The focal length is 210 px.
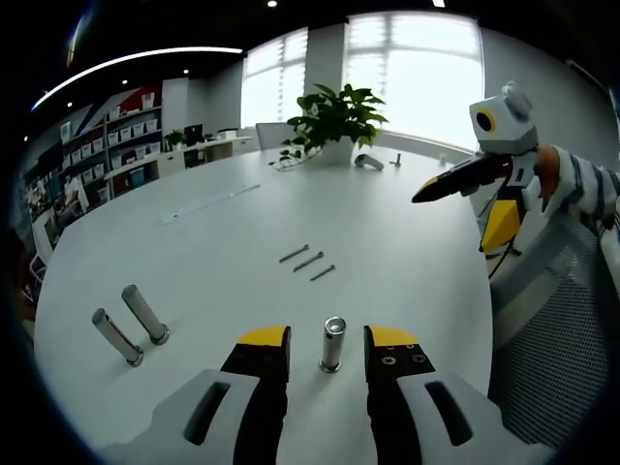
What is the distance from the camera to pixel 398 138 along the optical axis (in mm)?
2023

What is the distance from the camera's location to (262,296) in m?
0.210

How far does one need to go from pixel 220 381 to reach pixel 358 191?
521mm

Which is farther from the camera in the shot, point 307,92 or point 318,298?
point 307,92

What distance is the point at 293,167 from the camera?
0.749 metres

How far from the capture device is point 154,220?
35.2 cm

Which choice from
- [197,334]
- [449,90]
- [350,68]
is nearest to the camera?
[197,334]

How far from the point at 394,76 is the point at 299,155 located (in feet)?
6.876

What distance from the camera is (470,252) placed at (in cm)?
29.9

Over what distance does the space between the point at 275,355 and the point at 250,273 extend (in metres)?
0.177

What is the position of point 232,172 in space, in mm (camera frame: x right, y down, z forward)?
(-334, -239, 679)

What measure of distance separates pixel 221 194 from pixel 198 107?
524.5 centimetres

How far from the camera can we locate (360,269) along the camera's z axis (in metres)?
0.258

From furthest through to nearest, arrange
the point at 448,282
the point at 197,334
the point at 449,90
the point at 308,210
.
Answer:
the point at 449,90 > the point at 308,210 > the point at 448,282 > the point at 197,334

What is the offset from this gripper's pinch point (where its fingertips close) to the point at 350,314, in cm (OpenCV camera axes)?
(2.4, 1.9, 8.2)

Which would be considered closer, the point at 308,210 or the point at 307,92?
the point at 308,210

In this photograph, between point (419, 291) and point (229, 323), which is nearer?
point (229, 323)

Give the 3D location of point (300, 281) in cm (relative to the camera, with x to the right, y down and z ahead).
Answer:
(-2.6, 5.1, 23.5)

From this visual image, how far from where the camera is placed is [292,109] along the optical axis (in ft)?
8.979

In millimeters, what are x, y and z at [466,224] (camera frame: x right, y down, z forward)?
(336, -31, 398)

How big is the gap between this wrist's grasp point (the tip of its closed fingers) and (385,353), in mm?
46

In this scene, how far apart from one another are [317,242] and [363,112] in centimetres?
63.9

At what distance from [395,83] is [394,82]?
0.66 inches

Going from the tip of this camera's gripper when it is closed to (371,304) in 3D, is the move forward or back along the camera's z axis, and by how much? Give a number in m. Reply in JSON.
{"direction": "forward", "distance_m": 0.092}

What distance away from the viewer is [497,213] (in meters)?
0.114

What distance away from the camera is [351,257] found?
0.280m

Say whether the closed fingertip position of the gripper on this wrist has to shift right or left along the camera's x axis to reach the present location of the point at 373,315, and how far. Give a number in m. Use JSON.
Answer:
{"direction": "right", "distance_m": 0.048}
